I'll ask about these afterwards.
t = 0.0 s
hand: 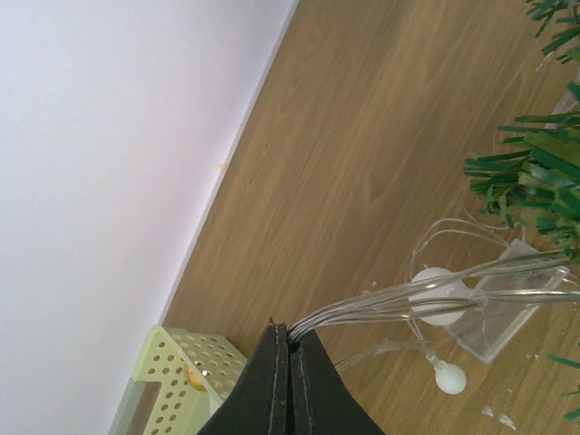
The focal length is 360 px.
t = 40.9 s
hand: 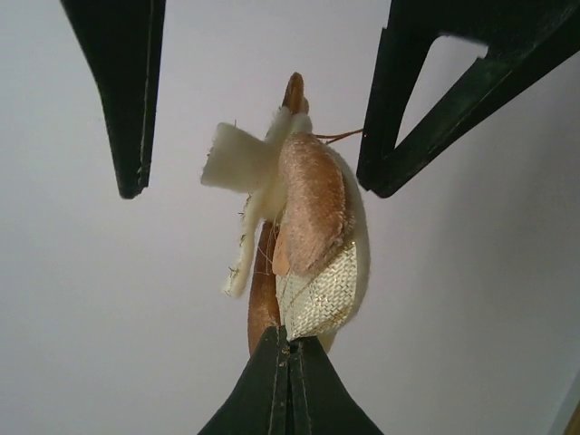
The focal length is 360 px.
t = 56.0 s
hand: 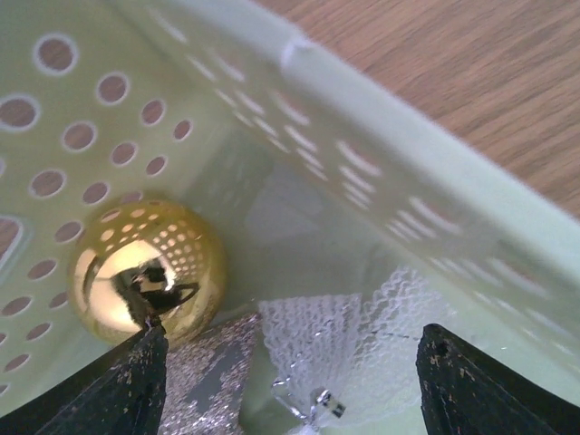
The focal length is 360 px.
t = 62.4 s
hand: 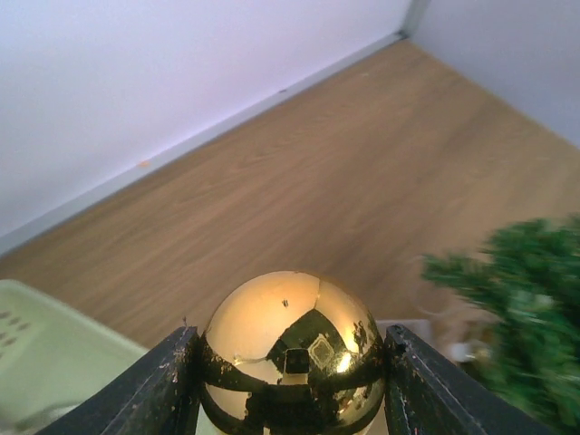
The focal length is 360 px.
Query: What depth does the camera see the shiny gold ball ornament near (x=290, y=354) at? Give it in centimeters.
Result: 7.8 centimetres.
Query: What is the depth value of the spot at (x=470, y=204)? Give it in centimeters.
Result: 51.6 centimetres.
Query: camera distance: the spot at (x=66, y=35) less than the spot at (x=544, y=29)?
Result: Yes.
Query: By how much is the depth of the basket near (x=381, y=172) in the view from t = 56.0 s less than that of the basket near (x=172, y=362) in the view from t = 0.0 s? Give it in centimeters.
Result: 30.9 centimetres.
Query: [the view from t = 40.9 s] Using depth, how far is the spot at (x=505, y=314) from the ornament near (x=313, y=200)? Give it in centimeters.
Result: 47.3 centimetres.
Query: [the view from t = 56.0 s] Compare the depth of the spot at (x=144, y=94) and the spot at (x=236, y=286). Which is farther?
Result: The spot at (x=236, y=286).
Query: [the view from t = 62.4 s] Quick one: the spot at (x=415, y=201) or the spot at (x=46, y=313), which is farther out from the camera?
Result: The spot at (x=415, y=201).
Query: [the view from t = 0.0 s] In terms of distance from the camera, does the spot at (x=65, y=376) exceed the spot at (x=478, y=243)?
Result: Yes.
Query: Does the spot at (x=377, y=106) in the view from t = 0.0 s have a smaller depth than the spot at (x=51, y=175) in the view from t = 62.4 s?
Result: Yes.
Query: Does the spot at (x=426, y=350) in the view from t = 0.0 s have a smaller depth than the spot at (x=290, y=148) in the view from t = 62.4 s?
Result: Yes.
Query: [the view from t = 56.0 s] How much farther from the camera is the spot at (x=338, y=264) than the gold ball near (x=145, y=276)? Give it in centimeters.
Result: 2.5 centimetres.
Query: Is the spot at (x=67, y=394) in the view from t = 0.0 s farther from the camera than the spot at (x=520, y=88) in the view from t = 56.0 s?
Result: Yes.
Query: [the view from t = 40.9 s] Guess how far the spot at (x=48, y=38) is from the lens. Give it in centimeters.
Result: 41.9 centimetres.
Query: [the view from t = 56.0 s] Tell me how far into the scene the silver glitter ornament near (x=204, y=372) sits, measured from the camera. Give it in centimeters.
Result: 12.0 centimetres.
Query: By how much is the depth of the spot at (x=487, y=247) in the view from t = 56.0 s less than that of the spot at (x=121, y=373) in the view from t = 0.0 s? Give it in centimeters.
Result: 46.5 centimetres.
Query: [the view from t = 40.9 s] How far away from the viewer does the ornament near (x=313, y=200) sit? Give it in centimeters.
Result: 8.3 centimetres.
